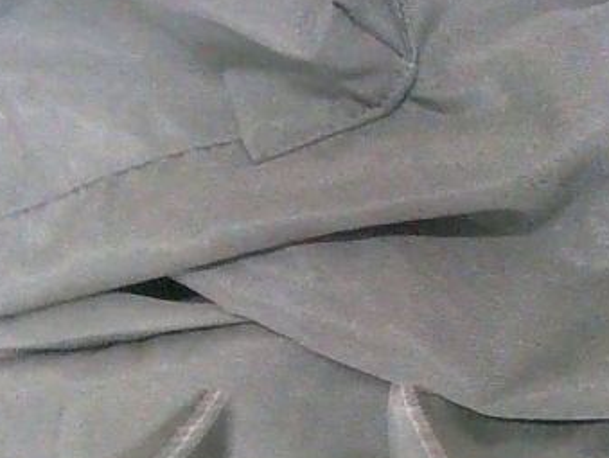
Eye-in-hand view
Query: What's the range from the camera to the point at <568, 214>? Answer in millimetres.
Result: 174
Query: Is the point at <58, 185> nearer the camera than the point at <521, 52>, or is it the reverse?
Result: point at <521, 52>
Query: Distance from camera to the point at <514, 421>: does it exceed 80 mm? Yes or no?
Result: Yes.
